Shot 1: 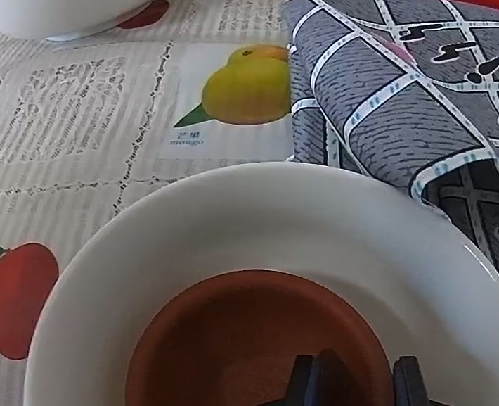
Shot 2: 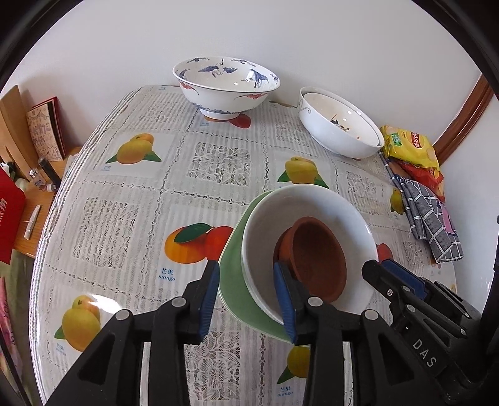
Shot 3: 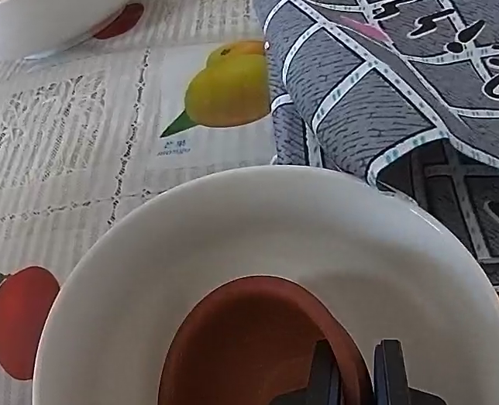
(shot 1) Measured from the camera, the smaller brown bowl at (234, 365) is 11.5 centimetres away.
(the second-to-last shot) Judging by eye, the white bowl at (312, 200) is 16.3 centimetres from the camera.
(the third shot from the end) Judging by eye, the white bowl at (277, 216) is 12.2 centimetres from the camera.
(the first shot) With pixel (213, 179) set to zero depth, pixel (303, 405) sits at -3.4 centimetres.
